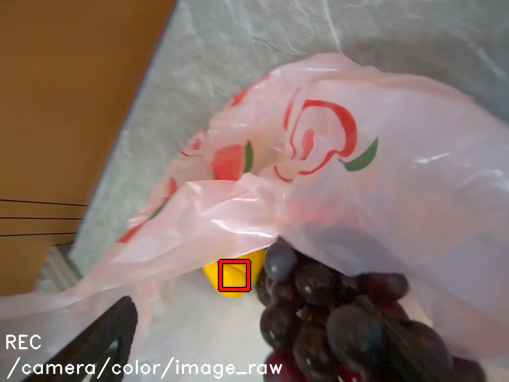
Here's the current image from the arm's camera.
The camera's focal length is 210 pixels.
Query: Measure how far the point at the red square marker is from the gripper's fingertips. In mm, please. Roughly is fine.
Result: 144 millimeters.
